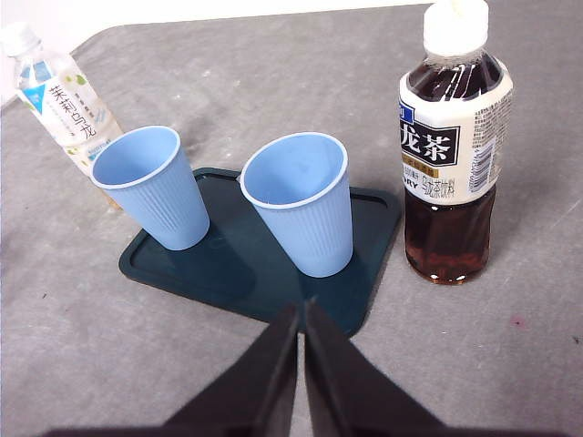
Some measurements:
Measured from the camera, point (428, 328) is 31 centimeters away.
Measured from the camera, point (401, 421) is 7 centimeters away.
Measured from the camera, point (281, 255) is 39 centimeters away.
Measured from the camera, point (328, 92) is 56 centimeters away.
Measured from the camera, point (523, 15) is 56 centimeters away.
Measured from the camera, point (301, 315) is 34 centimeters away.
